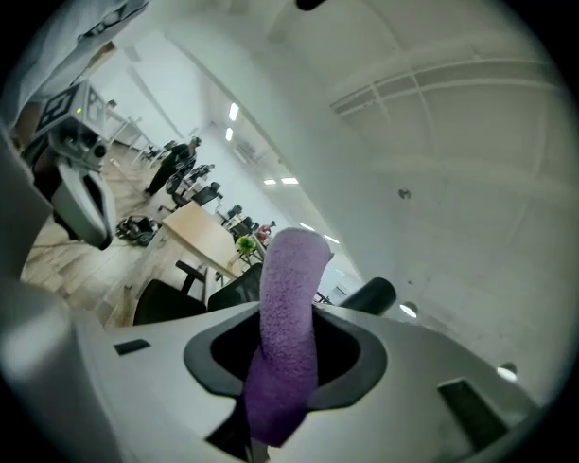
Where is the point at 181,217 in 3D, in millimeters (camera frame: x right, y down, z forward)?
(-984, -130, 1103)

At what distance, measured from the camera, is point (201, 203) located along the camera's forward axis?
8.637ft

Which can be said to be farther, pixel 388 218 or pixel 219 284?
pixel 388 218

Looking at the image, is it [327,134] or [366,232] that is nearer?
[327,134]

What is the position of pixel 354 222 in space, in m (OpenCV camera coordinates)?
(1.410, -0.185, 2.946)

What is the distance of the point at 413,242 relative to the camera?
260.5 cm

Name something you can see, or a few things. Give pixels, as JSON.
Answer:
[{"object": "cloth", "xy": [288, 306]}]

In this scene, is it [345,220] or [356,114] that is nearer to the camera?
[356,114]

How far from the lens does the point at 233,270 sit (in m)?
1.209

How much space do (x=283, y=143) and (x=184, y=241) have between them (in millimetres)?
1875

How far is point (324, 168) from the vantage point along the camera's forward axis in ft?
7.520

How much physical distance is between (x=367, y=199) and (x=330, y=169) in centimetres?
111.5

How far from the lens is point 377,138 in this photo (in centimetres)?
190.2

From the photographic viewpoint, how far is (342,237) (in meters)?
3.002

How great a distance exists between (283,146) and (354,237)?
7.930 feet

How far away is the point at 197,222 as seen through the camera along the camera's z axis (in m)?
1.367

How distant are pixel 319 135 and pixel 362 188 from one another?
1.359m

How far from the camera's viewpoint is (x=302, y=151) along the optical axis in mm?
2081
